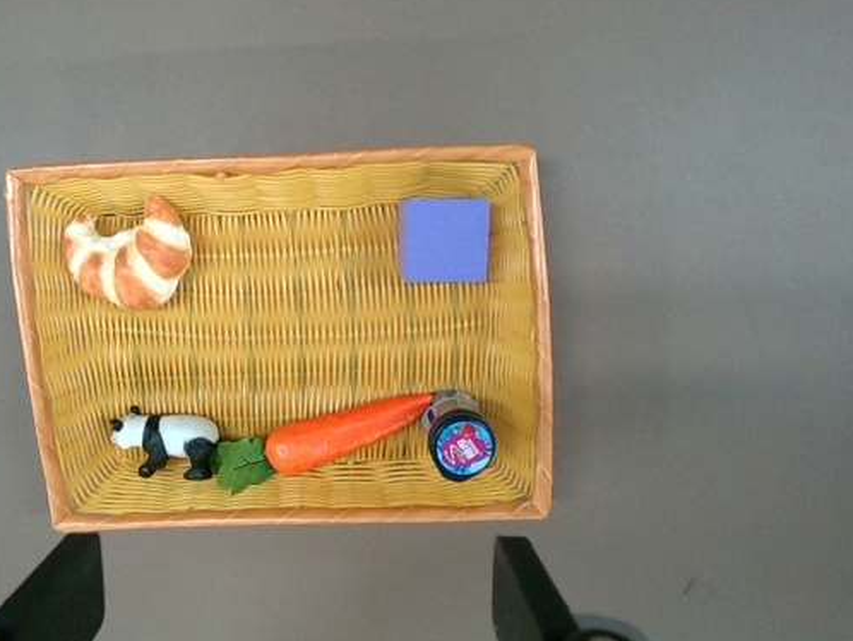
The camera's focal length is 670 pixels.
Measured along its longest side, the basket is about 40 centimetres.
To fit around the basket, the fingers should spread 28 centimetres.
